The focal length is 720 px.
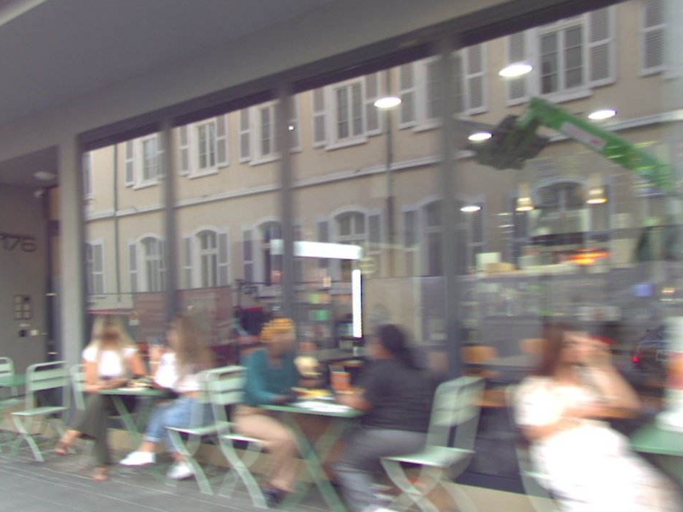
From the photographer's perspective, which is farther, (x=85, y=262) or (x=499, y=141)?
(x=499, y=141)

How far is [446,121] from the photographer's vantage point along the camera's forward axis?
474 centimetres

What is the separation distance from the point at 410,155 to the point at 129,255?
39.0 ft

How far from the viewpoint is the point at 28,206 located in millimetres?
9800

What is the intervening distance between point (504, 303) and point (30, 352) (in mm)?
7192

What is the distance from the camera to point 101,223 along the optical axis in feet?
24.4

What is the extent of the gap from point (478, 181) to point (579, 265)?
9320mm

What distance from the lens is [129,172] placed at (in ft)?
25.6

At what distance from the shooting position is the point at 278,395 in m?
4.90

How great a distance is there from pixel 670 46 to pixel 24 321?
9.30 m

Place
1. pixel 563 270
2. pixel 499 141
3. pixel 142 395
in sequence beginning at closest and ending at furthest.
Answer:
pixel 142 395 → pixel 563 270 → pixel 499 141

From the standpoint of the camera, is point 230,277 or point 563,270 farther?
point 230,277

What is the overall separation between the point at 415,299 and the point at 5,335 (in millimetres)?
6120

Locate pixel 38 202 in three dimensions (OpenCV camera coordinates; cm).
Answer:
(-425, -74, 989)

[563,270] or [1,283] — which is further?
[1,283]

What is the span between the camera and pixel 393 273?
12504 millimetres

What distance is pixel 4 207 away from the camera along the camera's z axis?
31.1 ft

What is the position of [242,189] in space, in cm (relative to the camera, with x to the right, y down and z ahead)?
(-136, -88, 997)

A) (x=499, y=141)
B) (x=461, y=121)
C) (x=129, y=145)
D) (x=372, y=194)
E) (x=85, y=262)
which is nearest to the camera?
(x=461, y=121)

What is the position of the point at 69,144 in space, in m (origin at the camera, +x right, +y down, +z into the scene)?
(-2.81, -1.12, 7.32)

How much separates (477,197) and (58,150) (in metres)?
11.7

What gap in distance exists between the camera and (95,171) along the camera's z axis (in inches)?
292

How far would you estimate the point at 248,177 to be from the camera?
10.1 metres
